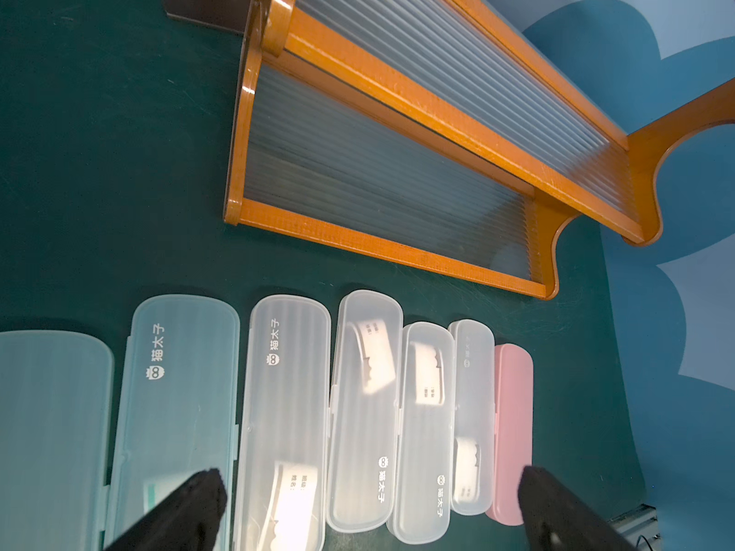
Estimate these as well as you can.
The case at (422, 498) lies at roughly 32.1 cm from the camera.
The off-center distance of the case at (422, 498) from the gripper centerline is 5.1 cm right.
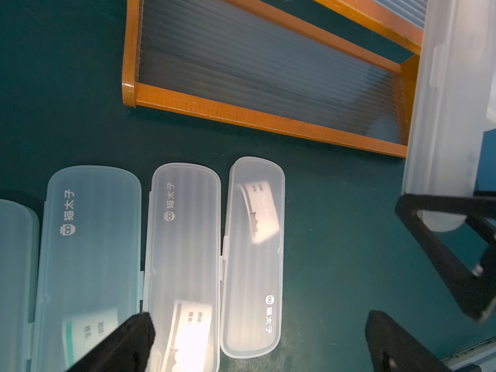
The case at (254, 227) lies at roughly 26.8 cm from the camera.
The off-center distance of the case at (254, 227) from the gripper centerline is 0.8 cm left.
